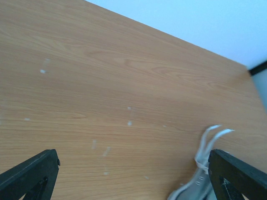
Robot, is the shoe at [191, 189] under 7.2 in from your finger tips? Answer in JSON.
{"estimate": false}

